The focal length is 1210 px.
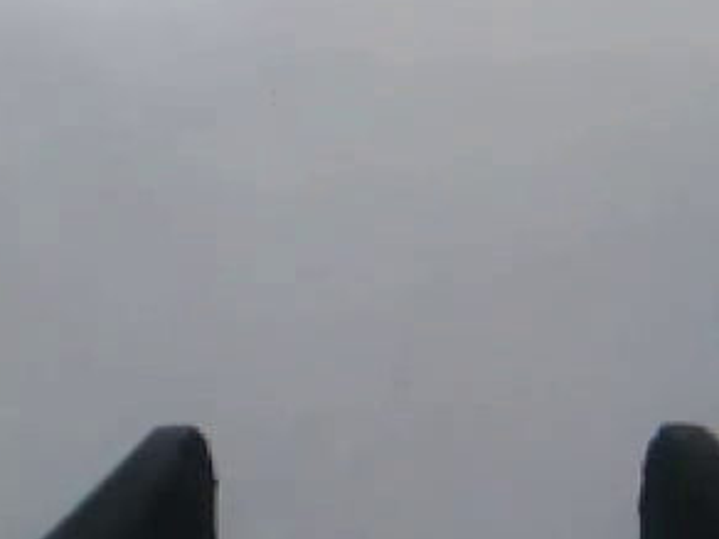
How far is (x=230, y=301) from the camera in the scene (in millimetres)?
394

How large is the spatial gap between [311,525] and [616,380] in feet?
0.29

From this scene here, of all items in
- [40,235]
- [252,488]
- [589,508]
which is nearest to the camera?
[589,508]

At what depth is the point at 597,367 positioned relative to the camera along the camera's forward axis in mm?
331

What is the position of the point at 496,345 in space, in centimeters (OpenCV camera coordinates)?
(3.9, 2.2, 34.8)

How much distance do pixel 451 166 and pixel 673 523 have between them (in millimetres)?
323

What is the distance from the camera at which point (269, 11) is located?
1.843 ft

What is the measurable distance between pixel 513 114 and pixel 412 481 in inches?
6.78

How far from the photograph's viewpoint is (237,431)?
13.65 inches

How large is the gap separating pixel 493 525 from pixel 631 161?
6.01 inches

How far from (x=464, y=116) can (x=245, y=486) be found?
0.584ft

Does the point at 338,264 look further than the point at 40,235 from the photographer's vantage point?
No

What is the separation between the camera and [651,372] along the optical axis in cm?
32.4

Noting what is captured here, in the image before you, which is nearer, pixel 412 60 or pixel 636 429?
pixel 636 429

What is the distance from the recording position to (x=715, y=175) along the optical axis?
38.4 centimetres

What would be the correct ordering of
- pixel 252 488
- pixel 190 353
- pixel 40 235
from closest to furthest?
1. pixel 252 488
2. pixel 190 353
3. pixel 40 235

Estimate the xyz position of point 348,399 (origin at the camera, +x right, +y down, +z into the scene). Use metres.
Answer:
(-0.003, 0.037, 0.346)

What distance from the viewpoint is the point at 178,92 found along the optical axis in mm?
518

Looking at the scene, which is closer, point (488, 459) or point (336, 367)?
point (488, 459)

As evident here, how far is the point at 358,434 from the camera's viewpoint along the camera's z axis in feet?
1.10

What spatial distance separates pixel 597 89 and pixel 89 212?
194mm

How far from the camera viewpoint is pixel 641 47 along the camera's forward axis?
455 mm

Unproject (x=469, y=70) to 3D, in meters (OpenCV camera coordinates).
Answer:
(0.043, -0.079, 0.474)
